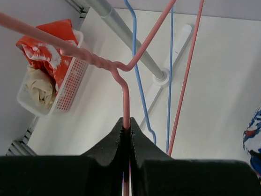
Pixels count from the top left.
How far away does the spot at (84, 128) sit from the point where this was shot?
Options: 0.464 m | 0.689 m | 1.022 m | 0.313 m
0.689 m
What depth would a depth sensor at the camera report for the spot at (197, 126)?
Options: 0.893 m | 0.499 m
0.499 m
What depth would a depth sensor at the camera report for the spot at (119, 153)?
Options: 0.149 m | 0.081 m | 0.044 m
0.081 m
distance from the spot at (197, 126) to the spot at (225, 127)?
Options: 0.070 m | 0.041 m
0.070 m
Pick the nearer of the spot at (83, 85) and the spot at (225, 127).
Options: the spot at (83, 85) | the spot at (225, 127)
the spot at (225, 127)
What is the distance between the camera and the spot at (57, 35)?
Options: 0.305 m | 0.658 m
0.658 m
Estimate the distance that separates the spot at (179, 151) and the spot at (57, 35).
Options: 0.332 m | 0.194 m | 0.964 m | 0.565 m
0.565 m
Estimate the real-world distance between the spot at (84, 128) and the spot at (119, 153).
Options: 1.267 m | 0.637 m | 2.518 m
0.637 m
